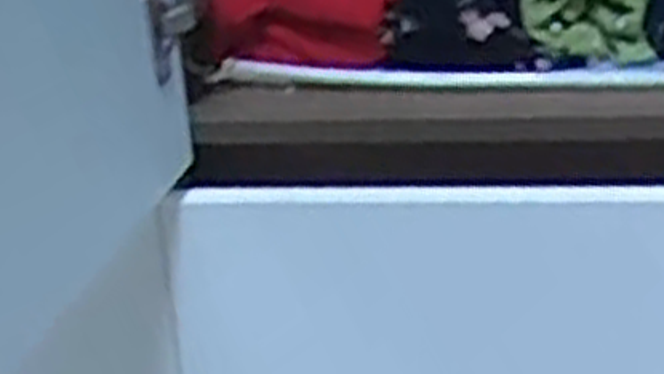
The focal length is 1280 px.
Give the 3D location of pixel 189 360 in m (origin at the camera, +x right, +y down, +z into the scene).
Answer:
(-0.106, 0.129, 0.948)

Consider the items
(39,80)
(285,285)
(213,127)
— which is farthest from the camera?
(285,285)

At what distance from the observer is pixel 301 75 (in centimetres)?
86.8

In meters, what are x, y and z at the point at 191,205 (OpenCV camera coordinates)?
(-0.094, 0.012, 0.854)

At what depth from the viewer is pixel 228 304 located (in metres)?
0.952

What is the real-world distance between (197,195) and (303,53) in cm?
12.1

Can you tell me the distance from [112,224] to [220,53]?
0.167m

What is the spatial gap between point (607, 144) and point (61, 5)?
0.371m

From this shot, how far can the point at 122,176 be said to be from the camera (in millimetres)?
919

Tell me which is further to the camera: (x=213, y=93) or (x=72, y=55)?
(x=213, y=93)

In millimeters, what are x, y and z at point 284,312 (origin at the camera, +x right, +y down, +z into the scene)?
(-38, 99, 1007)

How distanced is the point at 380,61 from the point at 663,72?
194 millimetres

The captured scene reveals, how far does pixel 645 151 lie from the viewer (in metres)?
0.842

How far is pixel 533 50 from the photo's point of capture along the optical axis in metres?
0.877

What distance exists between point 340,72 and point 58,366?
0.927ft

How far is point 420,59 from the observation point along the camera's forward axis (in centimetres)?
86.9

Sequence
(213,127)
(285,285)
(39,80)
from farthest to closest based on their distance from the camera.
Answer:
(285,285)
(213,127)
(39,80)

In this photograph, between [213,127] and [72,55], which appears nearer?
[72,55]

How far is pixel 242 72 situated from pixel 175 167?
0.419 feet

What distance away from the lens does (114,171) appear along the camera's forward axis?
2.973ft

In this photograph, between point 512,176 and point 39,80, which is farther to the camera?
point 512,176

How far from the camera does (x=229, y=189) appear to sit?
2.841ft

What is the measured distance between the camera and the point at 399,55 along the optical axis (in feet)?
2.898
